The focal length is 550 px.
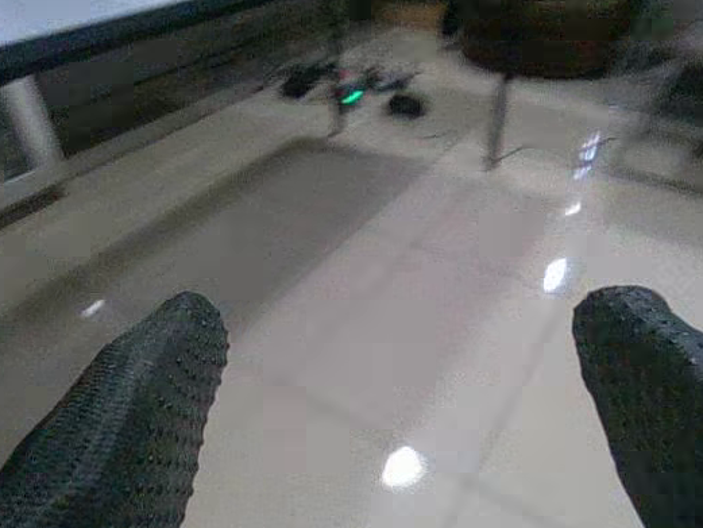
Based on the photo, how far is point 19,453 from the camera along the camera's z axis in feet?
0.20

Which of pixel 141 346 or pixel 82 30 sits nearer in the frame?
pixel 141 346

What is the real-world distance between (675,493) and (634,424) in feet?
0.04

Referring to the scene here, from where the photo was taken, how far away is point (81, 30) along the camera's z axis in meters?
0.44

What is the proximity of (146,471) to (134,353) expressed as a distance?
0.051 feet

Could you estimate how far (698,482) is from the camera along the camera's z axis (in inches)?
2.58

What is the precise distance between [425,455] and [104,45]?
72.9 centimetres

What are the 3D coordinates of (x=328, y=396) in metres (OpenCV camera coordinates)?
(-0.042, 0.239, 0.985)

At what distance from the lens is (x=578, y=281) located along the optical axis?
48.25 inches

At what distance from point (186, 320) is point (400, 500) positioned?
82.7cm

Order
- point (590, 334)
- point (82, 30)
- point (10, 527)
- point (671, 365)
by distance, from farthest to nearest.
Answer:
point (82, 30) → point (590, 334) → point (671, 365) → point (10, 527)

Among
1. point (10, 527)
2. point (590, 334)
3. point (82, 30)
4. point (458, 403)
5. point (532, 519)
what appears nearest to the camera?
point (10, 527)

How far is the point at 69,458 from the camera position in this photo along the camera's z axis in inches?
2.28

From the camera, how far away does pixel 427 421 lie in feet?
3.08

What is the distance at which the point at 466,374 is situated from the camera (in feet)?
3.34

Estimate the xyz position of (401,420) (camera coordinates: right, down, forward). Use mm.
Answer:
(85, 271, 942)

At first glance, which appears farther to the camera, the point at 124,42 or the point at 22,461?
the point at 124,42

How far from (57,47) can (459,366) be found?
82.5 centimetres

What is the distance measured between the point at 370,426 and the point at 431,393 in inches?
5.11

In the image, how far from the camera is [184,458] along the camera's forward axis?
0.08 metres

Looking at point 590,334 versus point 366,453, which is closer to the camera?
point 590,334

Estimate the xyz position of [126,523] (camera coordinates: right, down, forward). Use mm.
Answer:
(-26, 30, 63)

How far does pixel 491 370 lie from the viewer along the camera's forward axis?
3.360ft
